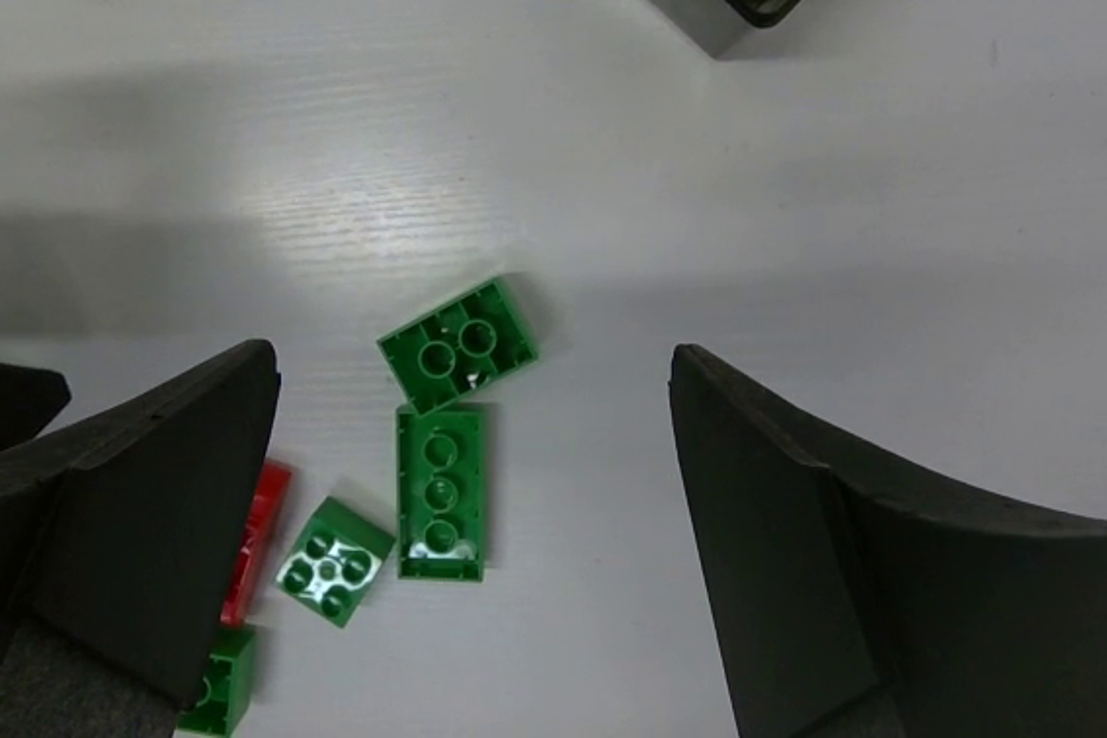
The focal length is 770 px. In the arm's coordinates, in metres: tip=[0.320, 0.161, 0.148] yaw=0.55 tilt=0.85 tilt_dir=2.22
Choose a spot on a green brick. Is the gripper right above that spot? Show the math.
Green brick: at (471, 342)
Going straight down, the gripper lands at: (529, 304)
Gap right in the image: about -0.020 m
Gap up in the image: about -0.013 m
Image right, in the arm's axes = (cos(yaw), sin(yaw)) = (cos(0.55), sin(0.55)) = (0.853, 0.523)
Image up, in the arm's axes = (-sin(yaw), cos(yaw)) = (-0.523, 0.853)
Move = gap right * image right + gap up * image up = -0.020 * (0.853, 0.523) + (-0.013) * (-0.523, 0.853) = (-0.010, -0.022) m
Goal = tip + move = (0.320, 0.161) + (-0.010, -0.022) = (0.310, 0.139) m
Length of the move = sqrt((-0.010)^2 + (-0.022)^2) = 0.024 m
Lined up (within 0.02 m)? 0.024 >= 0.02, so no
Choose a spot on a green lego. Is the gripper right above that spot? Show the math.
Green lego: at (440, 446)
Going straight down, the gripper lands at: (529, 304)
Gap right in the image: about -0.032 m
Gap up in the image: about -0.052 m
Image right, in the arm's axes = (cos(yaw), sin(yaw)) = (cos(0.55), sin(0.55)) = (0.853, 0.523)
Image up, in the arm's axes = (-sin(yaw), cos(yaw)) = (-0.523, 0.853)
Move = gap right * image right + gap up * image up = -0.032 * (0.853, 0.523) + (-0.052) * (-0.523, 0.853) = (0.000, -0.061) m
Goal = tip + move = (0.320, 0.161) + (0.000, -0.061) = (0.320, 0.100) m
Length of the move = sqrt(0.000^2 + (-0.061)^2) = 0.061 m
Lined up (within 0.02 m)? 0.061 >= 0.02, so no
